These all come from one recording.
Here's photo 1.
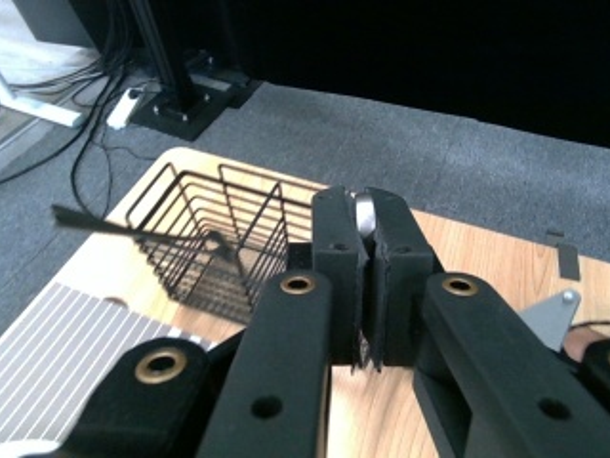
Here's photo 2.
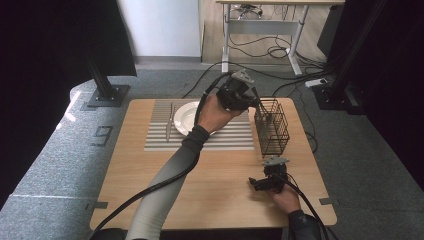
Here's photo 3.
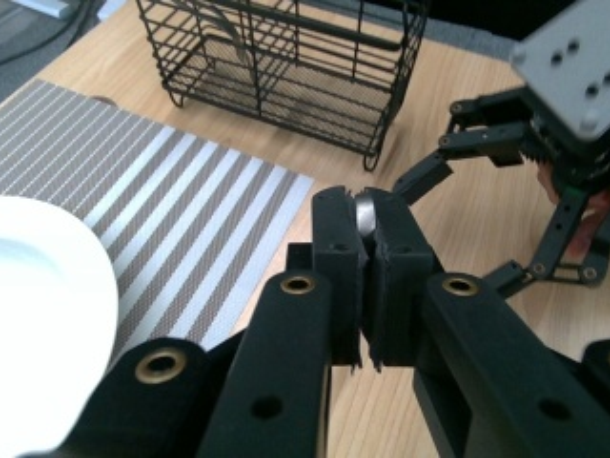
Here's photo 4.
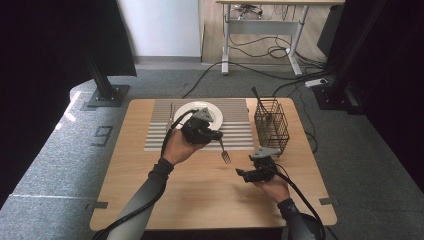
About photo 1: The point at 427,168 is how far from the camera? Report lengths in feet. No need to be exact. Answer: 5 ft
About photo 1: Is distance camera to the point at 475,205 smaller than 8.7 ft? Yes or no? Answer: yes
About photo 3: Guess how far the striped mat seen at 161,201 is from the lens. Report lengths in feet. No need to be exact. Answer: 1 ft
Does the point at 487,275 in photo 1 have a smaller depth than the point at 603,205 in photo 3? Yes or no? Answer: no
